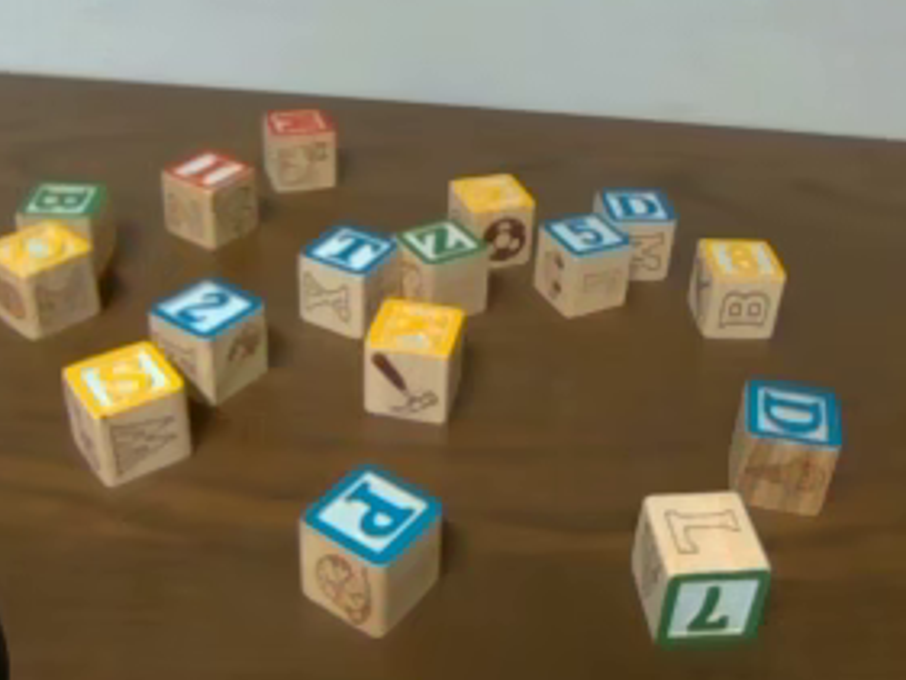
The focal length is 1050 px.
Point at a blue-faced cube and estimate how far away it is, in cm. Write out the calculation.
Position in the image: (372, 523)
Opposite edges: (329, 607), (412, 484)
Apparent size = sqrt((412 - 329)**2 + (607 - 484)**2) = 148 px
True size ~ 4.2 cm
Depth = focal length * true size / apparent size = 1050 * 4.2 / 148 = 29.8 cm
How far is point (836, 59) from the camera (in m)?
0.617
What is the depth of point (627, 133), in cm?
61.3
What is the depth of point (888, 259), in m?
0.513
